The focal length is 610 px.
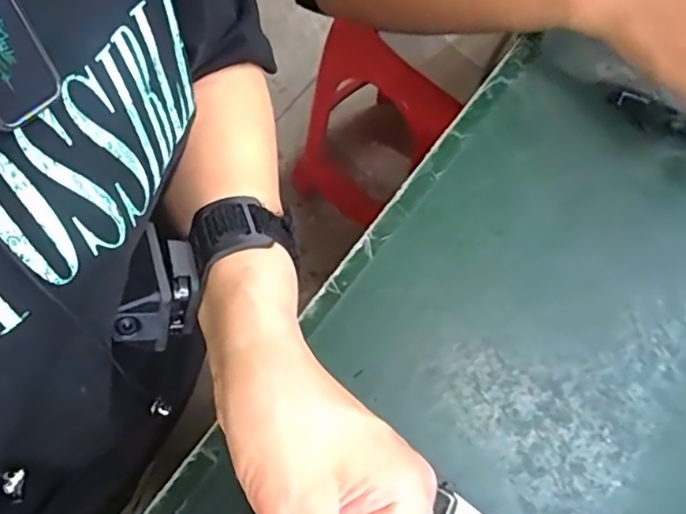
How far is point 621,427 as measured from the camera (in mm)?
323

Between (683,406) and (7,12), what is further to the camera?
(683,406)

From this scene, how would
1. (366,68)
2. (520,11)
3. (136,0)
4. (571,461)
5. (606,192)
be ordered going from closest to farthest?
(136,0) < (571,461) < (606,192) < (520,11) < (366,68)

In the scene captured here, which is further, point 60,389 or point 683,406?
point 683,406

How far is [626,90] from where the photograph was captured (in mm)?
426

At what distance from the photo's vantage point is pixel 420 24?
50.7 cm

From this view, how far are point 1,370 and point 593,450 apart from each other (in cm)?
27.5

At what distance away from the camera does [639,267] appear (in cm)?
36.4

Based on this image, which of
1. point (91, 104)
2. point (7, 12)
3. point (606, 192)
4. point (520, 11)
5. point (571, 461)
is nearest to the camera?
point (7, 12)

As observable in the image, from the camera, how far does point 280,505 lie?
204mm

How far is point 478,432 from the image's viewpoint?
1.033 feet

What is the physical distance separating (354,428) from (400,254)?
156mm

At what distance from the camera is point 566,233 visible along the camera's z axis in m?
0.372

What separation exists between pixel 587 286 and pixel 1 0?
0.313m

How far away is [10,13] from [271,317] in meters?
0.141

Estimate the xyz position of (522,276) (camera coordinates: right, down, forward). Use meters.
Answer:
(0.098, 0.012, 0.358)

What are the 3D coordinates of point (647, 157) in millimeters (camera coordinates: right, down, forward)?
(184, -61, 405)

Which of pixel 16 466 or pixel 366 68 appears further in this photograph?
pixel 366 68

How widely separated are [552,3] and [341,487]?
1.161 feet

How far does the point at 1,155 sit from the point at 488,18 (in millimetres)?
377

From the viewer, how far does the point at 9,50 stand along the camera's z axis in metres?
0.173

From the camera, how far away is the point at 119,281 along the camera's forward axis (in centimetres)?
23.9

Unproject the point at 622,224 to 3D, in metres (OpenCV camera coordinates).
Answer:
(0.160, -0.018, 0.380)
